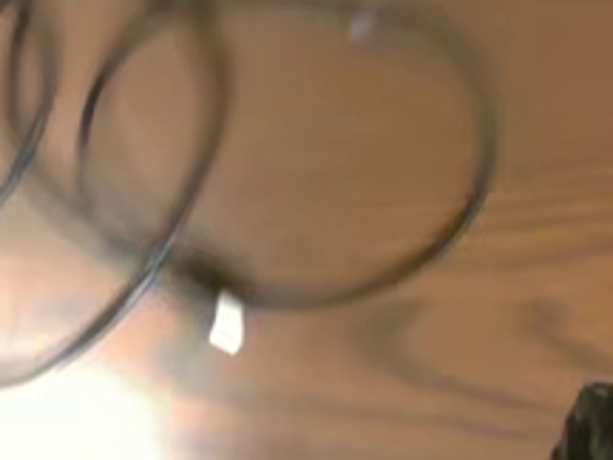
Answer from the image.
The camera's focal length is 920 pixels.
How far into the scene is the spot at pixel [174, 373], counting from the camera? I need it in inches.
It's 17.7 in away.
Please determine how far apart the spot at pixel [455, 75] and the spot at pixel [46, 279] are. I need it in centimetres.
Somewhere around 21.6 cm.
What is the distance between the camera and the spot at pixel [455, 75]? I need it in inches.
Somewhere near 18.0 in.
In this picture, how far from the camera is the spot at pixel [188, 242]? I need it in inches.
17.5 in, roughly.
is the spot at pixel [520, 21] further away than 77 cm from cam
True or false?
False.
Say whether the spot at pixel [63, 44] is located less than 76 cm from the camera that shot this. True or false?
True.
